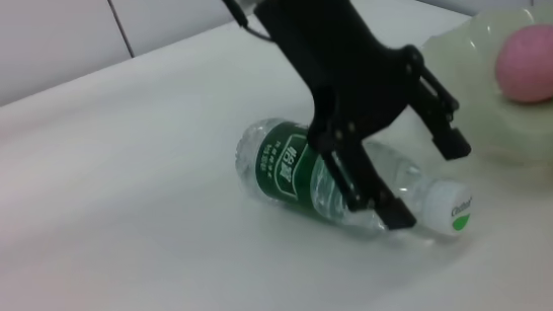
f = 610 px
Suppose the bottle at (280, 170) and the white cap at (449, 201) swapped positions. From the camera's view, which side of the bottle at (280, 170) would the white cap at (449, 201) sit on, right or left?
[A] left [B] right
[A]
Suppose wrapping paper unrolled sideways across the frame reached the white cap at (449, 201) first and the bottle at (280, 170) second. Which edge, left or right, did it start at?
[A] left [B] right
[B]
